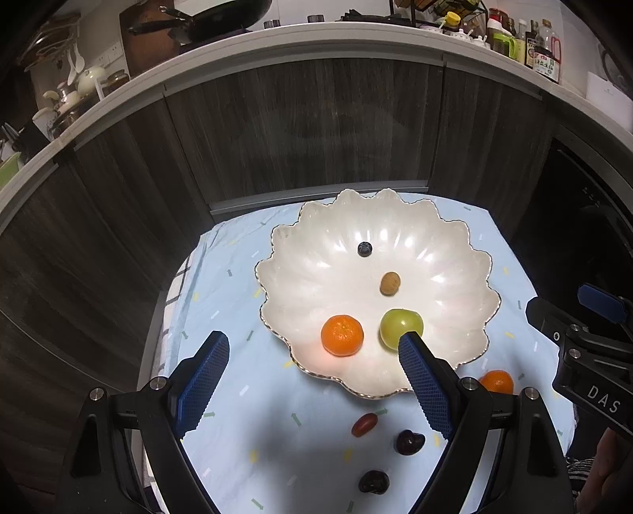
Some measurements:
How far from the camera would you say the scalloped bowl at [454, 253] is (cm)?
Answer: About 29.7 centimetres
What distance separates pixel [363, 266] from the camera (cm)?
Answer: About 34.0 centimetres
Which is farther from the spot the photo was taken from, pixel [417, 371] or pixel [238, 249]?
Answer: Pixel [238, 249]
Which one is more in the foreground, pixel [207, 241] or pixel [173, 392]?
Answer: Pixel [173, 392]
